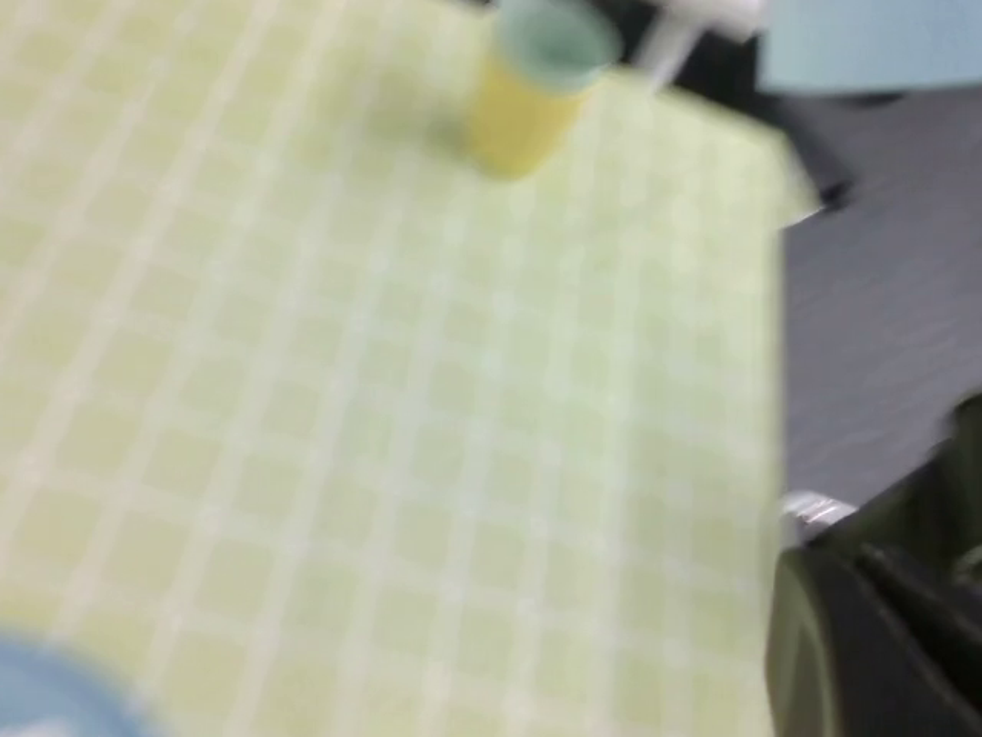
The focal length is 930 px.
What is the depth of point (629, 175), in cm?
72.8
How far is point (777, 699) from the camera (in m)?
0.113
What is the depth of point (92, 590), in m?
0.416
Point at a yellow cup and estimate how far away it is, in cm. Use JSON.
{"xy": [547, 57], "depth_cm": 64.9}
